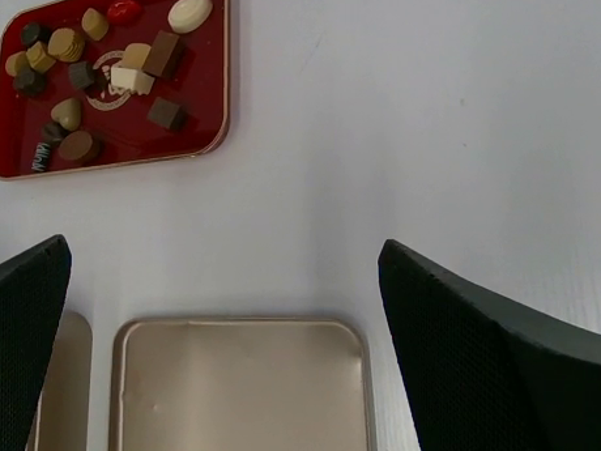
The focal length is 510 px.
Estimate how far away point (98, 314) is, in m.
0.40
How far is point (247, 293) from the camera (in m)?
0.36
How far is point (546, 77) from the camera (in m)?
0.31
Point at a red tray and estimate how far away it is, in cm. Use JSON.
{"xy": [115, 119], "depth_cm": 43.5}
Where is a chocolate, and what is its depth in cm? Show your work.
Location: (161, 62)
Edges: (155, 76), (174, 34)
Size in pixels = √((174 - 155)² + (76 - 34)²) = 46 px
True size ≈ 3.8 cm
Distance from the camera = focal length × true size / size in pixels = 510 × 3.8 / 46 = 42.1 cm
